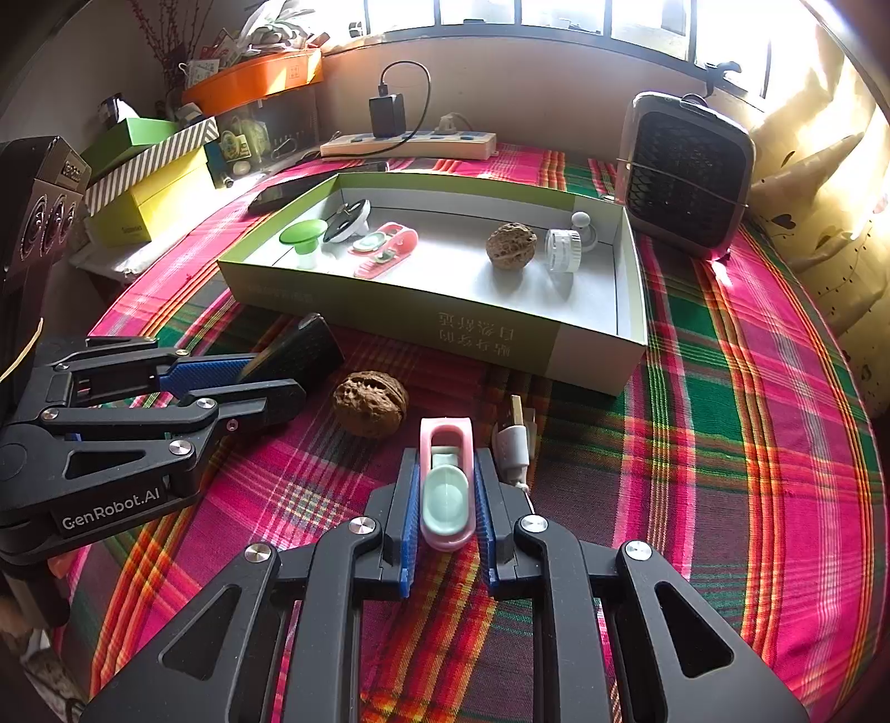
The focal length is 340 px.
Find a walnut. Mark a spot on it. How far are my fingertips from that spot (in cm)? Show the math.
Where the fingertips would meet: at (446, 466), depth ≈ 12.9 cm
Walnut: at (371, 404), depth ≈ 12.1 cm
Ahead = object depth − fingertip depth = 12.1 − 12.9 = -0.8 cm
Right of the fingertips ≈ -2.7 cm
Down from the fingertips ≈ -2.5 cm
Total distance = √(ahead² + right² + down²) = √((-0.8)² + (-2.7)² + (-2.5)²) = 3.8 cm
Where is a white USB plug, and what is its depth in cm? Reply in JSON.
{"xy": [514, 438], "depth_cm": 11.7}
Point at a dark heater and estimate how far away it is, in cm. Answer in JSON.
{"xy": [686, 172], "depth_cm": 18.0}
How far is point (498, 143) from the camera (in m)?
0.445
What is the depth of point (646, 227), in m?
0.235
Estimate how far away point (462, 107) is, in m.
0.450
